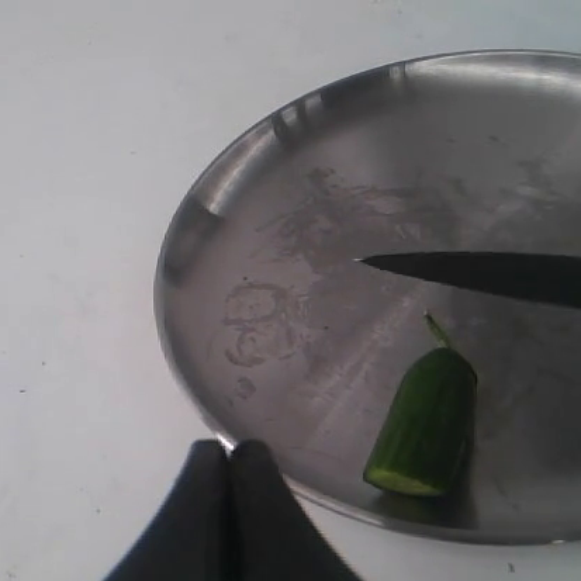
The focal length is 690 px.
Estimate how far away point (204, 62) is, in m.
0.45
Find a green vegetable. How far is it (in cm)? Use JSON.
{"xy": [424, 442], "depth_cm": 21.2}
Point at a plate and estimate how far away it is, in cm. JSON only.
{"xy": [483, 151], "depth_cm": 31.6}
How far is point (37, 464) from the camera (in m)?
0.27
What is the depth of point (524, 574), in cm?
19.7
